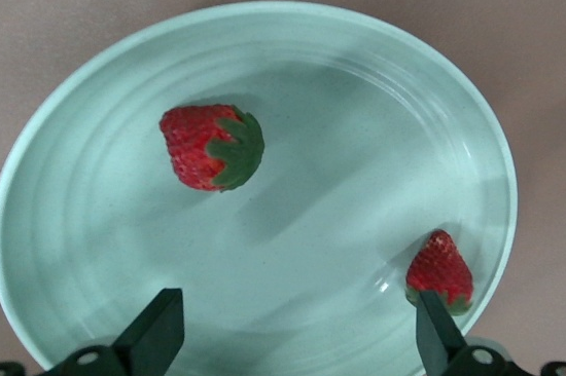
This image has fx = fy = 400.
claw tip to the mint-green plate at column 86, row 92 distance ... 0.110 metres
